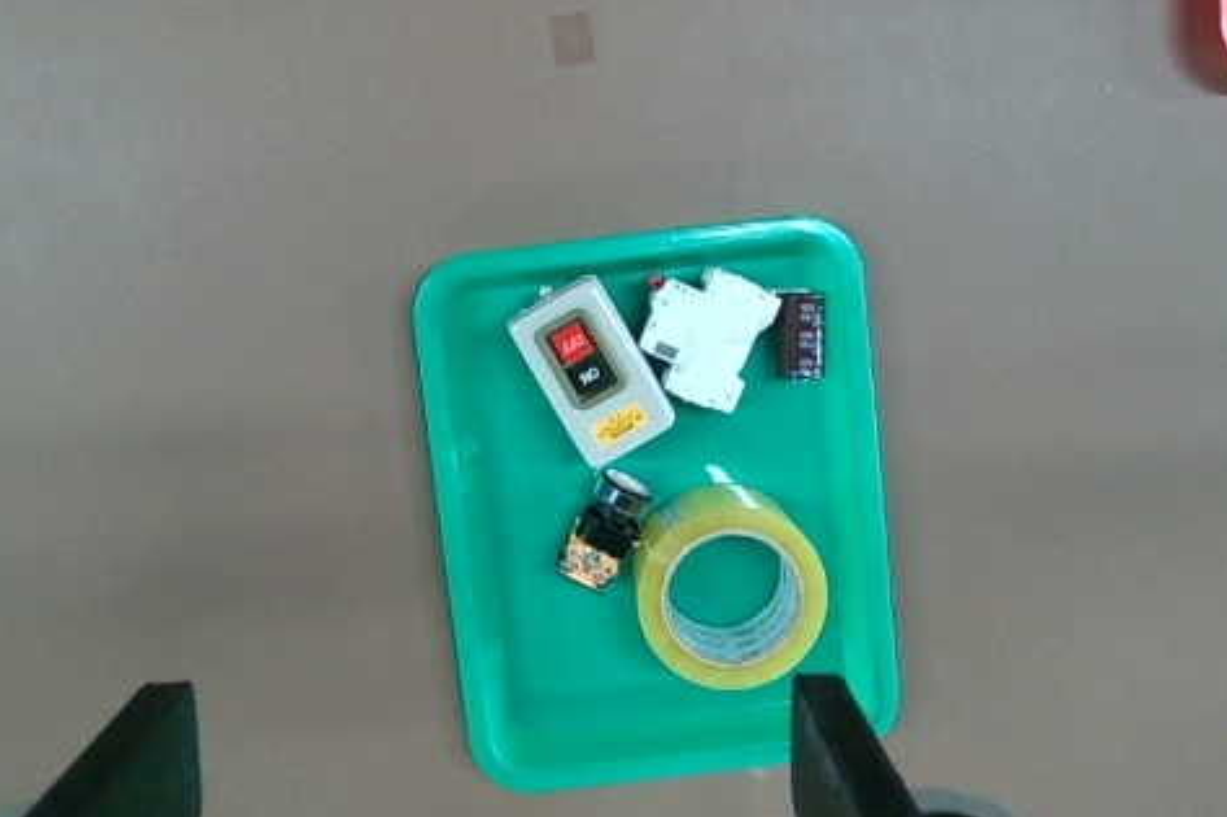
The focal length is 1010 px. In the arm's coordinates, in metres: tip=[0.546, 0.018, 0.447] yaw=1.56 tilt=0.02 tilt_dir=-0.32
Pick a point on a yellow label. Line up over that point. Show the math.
Yellow label: pixel (634, 416)
Going straight down, the gripper lands at: (551, 348)
Offset right in the picture ≈ 0.046 m
Offset up in the picture ≈ -0.040 m
Picture right, in the arm's axes = (cos(yaw), sin(yaw)) = (cos(1.56), sin(1.56)) = (0.011, 1.000)
Picture up, in the arm's axes = (-sin(yaw), cos(yaw)) = (-1.000, 0.011)
Move = offset right · picture right + offset up · picture up = 0.046 · (0.011, 1.000) + (-0.040) · (-1.000, 0.011) = (0.041, 0.046) m
Goal = tip + move = (0.546, 0.018) + (0.041, 0.046) = (0.587, 0.064) m
Length of the move = √(0.041² + 0.046²) = 0.062 m
Lined up to begin with (within 0.02 m)? 0.062 ≥ 0.02, so no
